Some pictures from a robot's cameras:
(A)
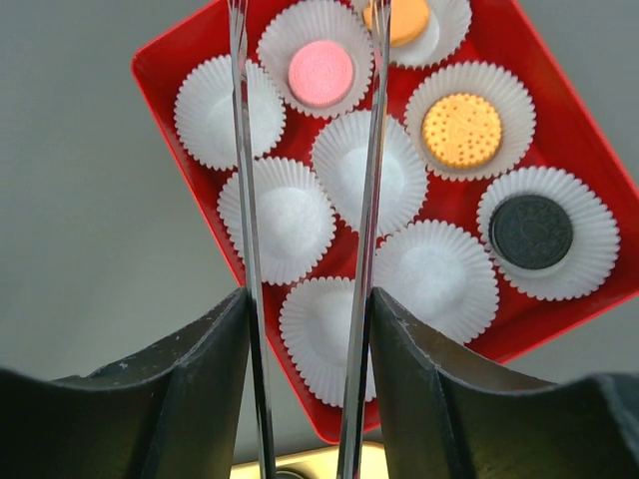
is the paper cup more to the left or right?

left

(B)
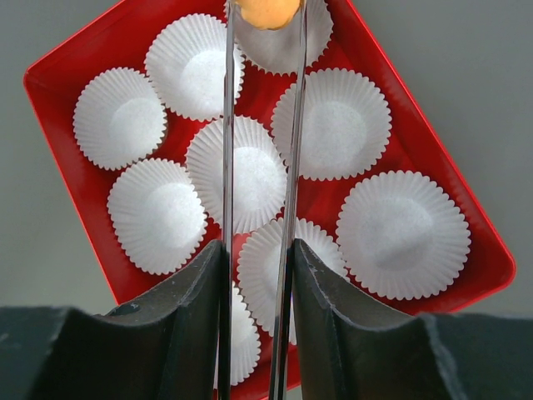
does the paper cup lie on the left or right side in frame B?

right

